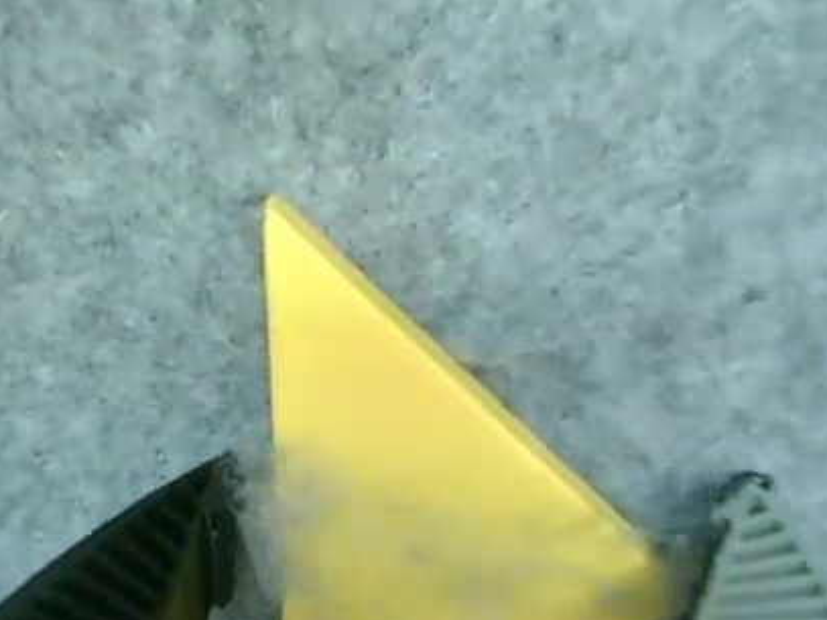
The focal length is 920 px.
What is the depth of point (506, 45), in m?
0.090
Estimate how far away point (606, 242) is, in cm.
9.6
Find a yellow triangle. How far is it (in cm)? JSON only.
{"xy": [460, 578], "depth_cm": 10.5}
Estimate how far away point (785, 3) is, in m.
0.088
